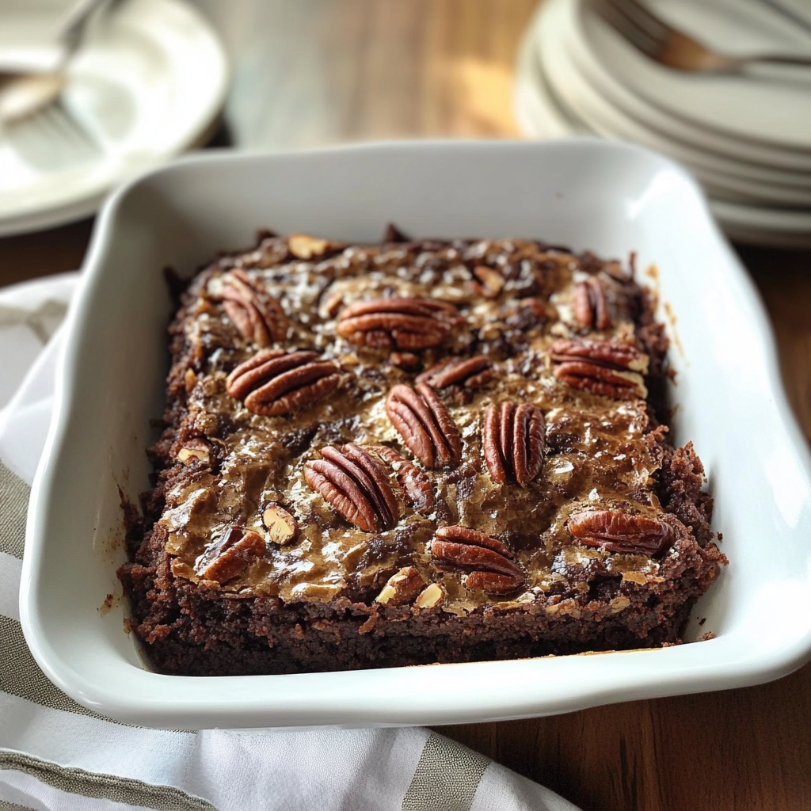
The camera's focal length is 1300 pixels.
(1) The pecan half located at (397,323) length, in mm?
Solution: That's around 41 mm.
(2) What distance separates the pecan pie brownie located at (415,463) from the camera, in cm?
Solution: I'd estimate 41 cm.
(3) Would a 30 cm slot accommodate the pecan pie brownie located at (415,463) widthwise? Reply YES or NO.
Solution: YES
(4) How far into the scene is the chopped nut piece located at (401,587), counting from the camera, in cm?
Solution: About 38 cm.
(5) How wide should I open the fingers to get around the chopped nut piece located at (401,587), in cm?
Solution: roughly 1 cm
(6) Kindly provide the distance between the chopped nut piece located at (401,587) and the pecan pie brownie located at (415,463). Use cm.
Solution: 5 cm
